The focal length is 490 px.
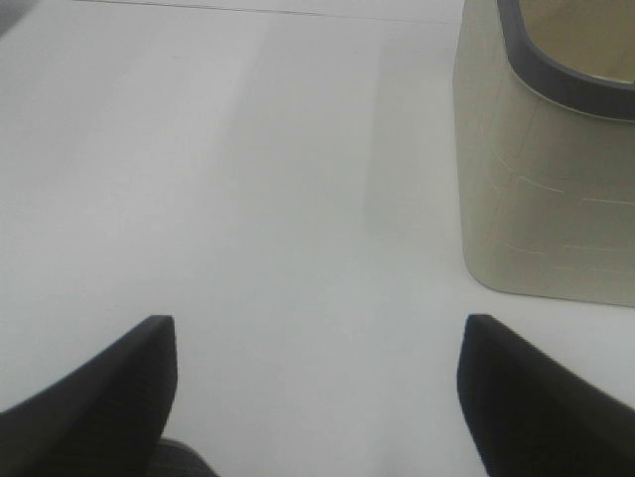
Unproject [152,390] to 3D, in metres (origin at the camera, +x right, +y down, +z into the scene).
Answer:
(-0.034, 0.035, 0.104)

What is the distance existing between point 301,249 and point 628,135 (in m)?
0.25

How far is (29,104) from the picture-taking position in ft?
1.79

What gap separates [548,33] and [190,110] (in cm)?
39.4

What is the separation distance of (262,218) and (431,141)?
19.2 cm

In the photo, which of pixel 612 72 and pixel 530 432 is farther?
pixel 612 72

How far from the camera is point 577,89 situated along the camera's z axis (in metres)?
0.24

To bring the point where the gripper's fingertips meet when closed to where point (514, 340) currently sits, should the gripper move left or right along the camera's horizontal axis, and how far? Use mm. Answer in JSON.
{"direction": "right", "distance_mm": 40}

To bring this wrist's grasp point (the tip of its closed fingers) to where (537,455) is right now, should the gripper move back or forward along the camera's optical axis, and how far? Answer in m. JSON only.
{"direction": "back", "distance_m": 0.035}

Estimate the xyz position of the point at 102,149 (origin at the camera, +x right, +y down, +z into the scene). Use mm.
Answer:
(-215, -72, 500)

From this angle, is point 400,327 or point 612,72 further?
point 612,72

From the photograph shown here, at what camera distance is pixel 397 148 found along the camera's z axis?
49.9 cm

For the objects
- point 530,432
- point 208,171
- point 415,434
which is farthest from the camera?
point 208,171

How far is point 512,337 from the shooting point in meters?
0.10

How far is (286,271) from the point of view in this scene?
40.7cm

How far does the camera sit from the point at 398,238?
0.43m

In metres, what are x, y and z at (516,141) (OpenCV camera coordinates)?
(0.114, -0.046, 0.287)

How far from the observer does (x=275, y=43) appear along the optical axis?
61.7 cm

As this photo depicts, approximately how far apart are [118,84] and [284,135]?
0.684 ft

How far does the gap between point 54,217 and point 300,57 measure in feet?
1.07

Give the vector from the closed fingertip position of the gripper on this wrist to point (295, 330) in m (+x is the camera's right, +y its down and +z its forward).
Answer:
(-0.017, 0.051, 0.253)

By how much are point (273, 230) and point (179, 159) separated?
0.431ft

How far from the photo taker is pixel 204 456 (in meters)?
0.32

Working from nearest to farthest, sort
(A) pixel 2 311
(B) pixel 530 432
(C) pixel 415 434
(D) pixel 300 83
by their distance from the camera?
(B) pixel 530 432 → (C) pixel 415 434 → (A) pixel 2 311 → (D) pixel 300 83

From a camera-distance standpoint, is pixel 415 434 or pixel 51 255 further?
pixel 51 255

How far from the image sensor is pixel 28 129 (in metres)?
0.52

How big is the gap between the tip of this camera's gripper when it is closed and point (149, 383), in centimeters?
3.9
